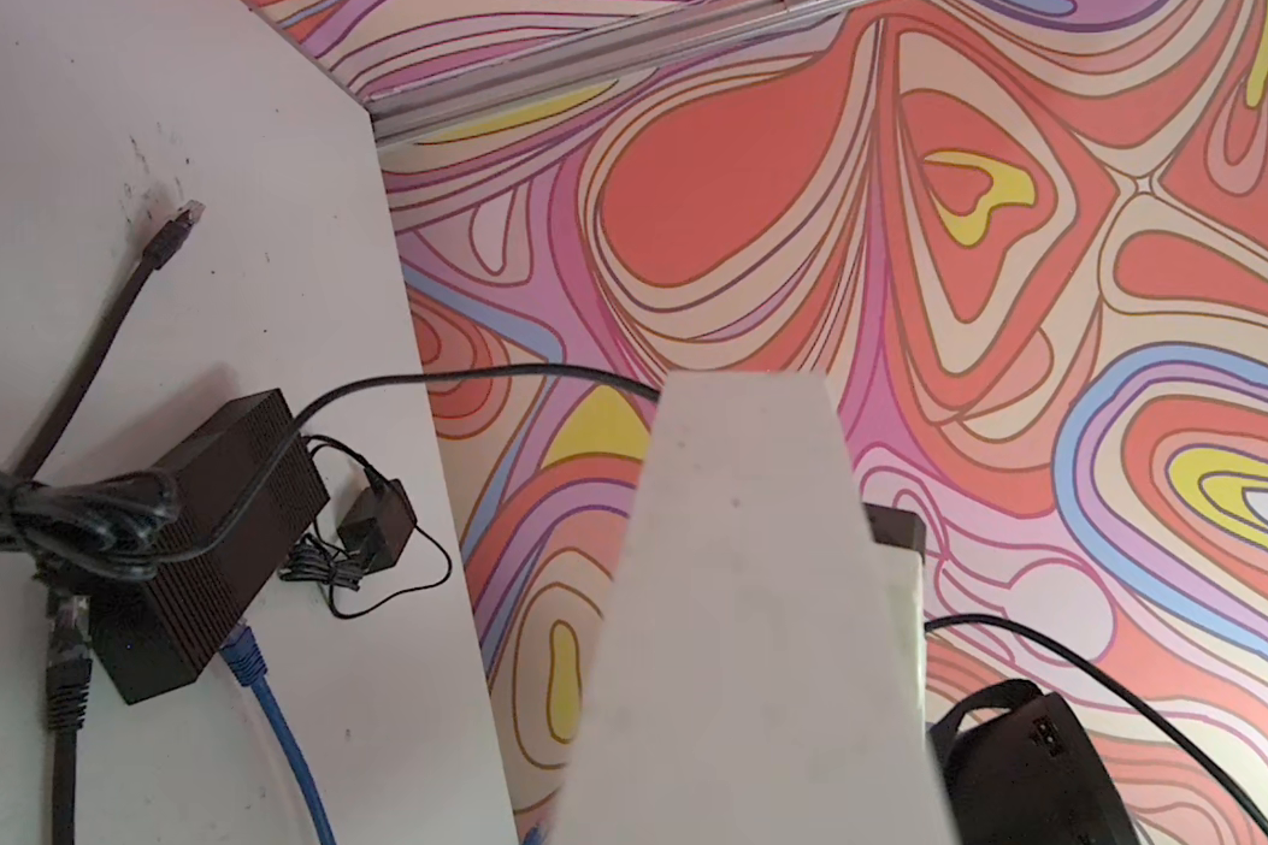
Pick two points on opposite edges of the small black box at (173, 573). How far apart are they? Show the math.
Real size ≈ 13.9 cm
Opposite edges: (104, 667), (292, 415)
Size in pixels = √((292 - 104)² + (667 - 415)²) = 314 px
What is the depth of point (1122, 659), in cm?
69.7
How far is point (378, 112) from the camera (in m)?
0.78
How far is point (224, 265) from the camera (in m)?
0.45
